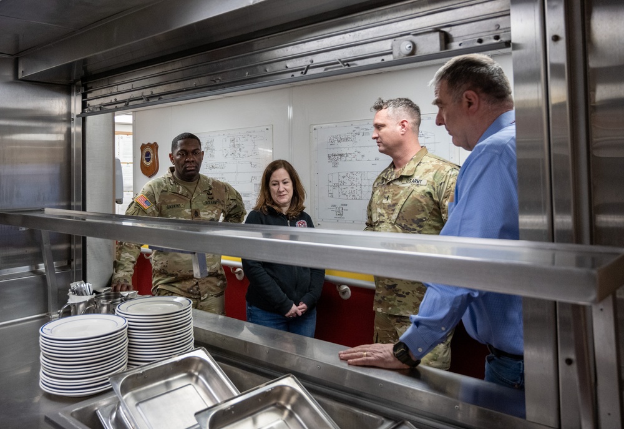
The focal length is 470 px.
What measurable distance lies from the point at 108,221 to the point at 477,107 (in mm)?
1119

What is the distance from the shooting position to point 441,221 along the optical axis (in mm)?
2428

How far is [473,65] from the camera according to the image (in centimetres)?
138

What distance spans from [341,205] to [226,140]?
6.20ft

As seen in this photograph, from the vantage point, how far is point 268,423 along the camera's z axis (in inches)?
43.9

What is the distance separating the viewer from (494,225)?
1.11m

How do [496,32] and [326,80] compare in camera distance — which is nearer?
[496,32]

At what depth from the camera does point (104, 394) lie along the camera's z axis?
51.0 inches

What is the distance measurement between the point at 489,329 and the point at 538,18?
2.44ft

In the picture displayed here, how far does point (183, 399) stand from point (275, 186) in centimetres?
168

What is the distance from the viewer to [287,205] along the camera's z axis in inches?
111

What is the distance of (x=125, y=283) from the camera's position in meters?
2.42

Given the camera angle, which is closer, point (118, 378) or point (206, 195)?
point (118, 378)

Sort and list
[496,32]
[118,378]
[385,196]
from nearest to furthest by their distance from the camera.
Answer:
1. [496,32]
2. [118,378]
3. [385,196]

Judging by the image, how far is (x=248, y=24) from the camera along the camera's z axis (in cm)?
141

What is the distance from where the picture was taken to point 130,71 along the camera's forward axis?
76.5 inches

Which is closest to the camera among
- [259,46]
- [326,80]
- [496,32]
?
[496,32]

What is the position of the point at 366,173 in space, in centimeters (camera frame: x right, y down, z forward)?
(56, -42, 476)

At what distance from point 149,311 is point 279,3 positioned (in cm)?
104

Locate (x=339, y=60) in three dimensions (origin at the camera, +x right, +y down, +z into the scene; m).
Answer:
(0.08, -0.43, 1.30)

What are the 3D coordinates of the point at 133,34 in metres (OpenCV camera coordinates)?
(-0.58, -0.59, 1.53)

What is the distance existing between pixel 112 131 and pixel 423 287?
1.81 meters
